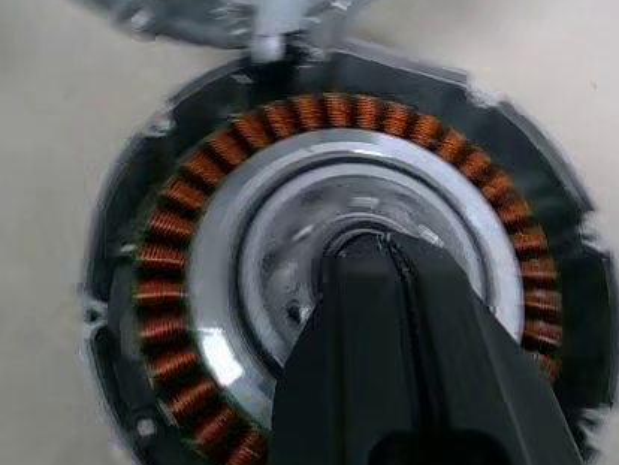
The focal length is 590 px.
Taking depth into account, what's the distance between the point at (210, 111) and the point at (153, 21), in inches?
roughly 0.8 in

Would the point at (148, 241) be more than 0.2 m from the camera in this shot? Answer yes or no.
no

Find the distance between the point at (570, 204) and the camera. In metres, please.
Around 0.111 m.

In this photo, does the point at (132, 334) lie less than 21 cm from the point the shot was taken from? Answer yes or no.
yes

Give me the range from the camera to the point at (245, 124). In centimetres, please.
10.9 cm, roughly.

